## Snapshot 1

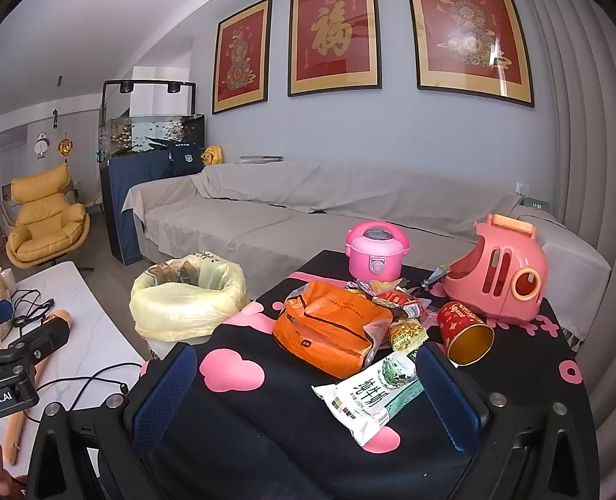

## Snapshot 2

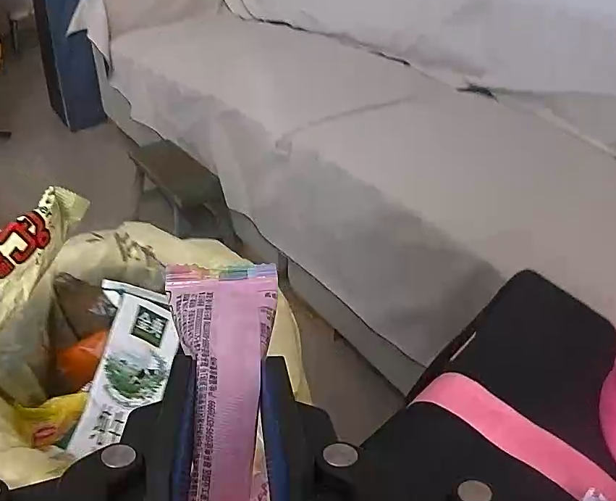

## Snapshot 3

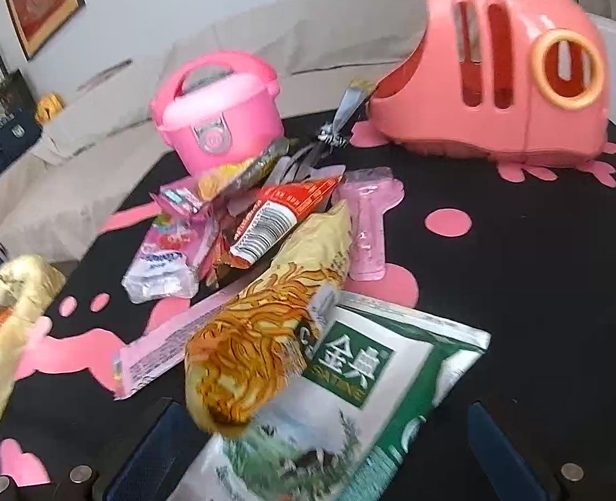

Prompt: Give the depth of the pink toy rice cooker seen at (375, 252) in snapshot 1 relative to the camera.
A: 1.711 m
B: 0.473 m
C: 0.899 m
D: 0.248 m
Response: B

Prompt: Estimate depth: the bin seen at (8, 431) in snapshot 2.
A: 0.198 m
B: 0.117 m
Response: A

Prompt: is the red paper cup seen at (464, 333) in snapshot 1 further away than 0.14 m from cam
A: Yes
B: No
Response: A

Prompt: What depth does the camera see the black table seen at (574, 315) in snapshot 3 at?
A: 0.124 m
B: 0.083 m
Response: A

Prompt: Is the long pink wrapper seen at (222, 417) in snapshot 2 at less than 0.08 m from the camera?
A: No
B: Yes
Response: A

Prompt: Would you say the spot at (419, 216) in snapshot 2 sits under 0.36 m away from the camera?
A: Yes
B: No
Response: B

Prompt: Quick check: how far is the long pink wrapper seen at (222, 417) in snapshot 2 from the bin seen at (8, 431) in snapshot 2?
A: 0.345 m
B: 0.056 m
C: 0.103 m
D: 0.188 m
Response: D

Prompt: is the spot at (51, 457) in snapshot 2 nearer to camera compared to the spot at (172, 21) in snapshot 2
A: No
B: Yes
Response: B

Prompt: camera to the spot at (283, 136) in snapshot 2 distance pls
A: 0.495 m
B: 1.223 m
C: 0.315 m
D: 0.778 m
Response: D

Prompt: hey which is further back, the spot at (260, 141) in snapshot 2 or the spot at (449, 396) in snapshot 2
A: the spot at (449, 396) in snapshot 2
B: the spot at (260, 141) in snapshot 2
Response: B

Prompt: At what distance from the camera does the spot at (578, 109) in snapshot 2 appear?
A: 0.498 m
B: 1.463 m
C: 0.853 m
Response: C

